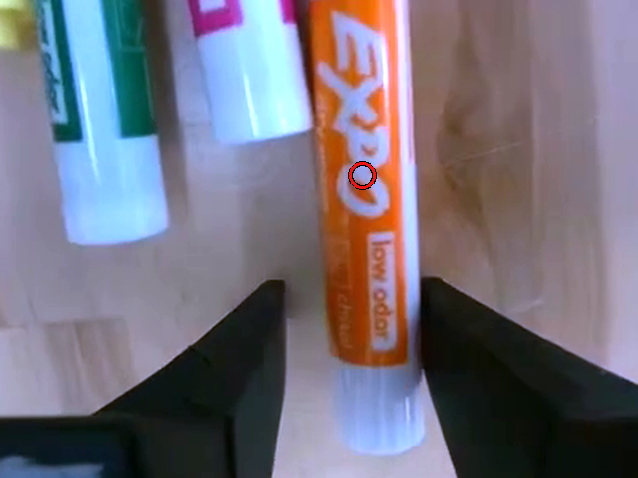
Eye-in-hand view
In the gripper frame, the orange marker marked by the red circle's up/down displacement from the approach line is 3.2cm up.
